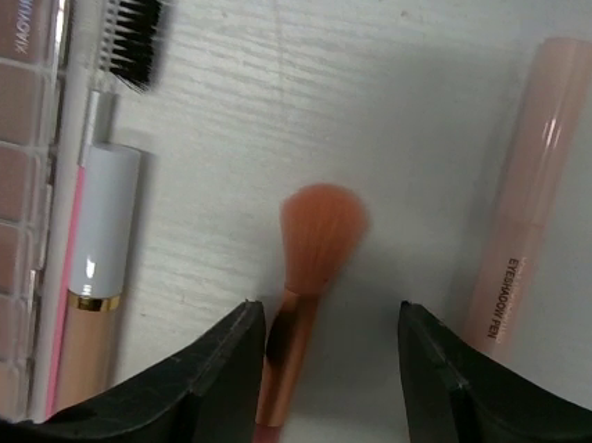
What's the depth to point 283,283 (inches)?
I'd say 5.9 inches.
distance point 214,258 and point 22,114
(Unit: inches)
roughly 2.5 inches
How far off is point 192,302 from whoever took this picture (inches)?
Maybe 6.1 inches.
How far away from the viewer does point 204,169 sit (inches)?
Maybe 5.8 inches.
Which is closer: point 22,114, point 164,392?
Point 164,392 is nearer.
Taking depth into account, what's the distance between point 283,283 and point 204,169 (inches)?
The distance is about 1.5 inches.
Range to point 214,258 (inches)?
I'd say 6.0 inches.
